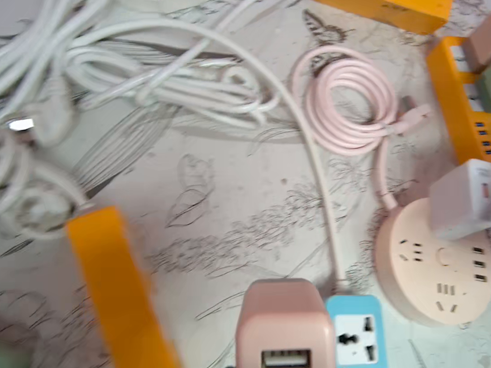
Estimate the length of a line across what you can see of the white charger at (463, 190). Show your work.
Actual size ≈ 5.5 cm
Edges: (461, 165), (469, 234)
Size in the image = √((469 - 461)² + (234 - 165)²) = 69 px
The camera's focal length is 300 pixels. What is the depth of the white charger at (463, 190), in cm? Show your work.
Depth = focal length · actual size / size in the image = 300 · 5.5 / 69 = 23.9 cm
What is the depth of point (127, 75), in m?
0.27
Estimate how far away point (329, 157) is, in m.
0.31
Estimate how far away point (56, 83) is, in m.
0.24
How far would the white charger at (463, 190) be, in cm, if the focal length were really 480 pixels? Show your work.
Depth = focal length · actual size / size in the image = 480 · 5.5 / 69 = 38.3 cm
